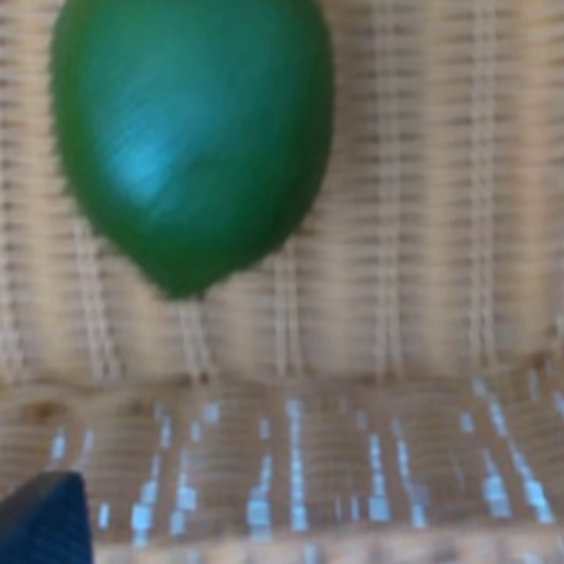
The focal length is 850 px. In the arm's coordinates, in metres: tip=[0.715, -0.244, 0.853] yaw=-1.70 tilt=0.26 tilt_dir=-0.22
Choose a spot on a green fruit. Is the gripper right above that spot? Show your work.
Green fruit: at (195, 75)
Spot straight below the gripper: (361, 343)
Offset right in the image ≈ -0.036 m
Offset up in the image ≈ 0.067 m
Image right, in the arm's axes = (cos(yaw), sin(yaw)) = (cos(-1.70), sin(-1.70)) = (-0.129, -0.992)
Image up, in the arm's axes = (-sin(yaw), cos(yaw)) = (0.992, -0.129)
Move = offset right × image right + offset up × image up = -0.036 × (-0.129, -0.992) + 0.067 × (0.992, -0.129) = (0.071, 0.027) m
Goal = tip + move = (0.715, -0.244) + (0.071, 0.027) = (0.786, -0.217) m
Distance to move = √(0.071² + 0.027²) = 0.076 m
Lined up (within 0.02 m)? 0.076 ≥ 0.02, so no
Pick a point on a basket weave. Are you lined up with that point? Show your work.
Basket weave: at (533, 302)
Spot straight below the gripper: (361, 343)
Offset right in the image ≈ 0.049 m
Offset up in the image ≈ 0.011 m
Image right, in the arm's axes = (cos(yaw), sin(yaw)) = (cos(-1.70), sin(-1.70)) = (-0.129, -0.992)
Image up, in the arm's axes = (-sin(yaw), cos(yaw)) = (0.992, -0.129)
Move = offset right × image right + offset up × image up = 0.049 × (-0.129, -0.992) + 0.011 × (0.992, -0.129) = (0.005, -0.050) m
Goal = tip + move = (0.715, -0.244) + (0.005, -0.050) = (0.720, -0.294) m
Distance to move = √(0.005² + (-0.050)²) = 0.050 m
Lined up (within 0.02 m)? 0.050 ≥ 0.02, so no
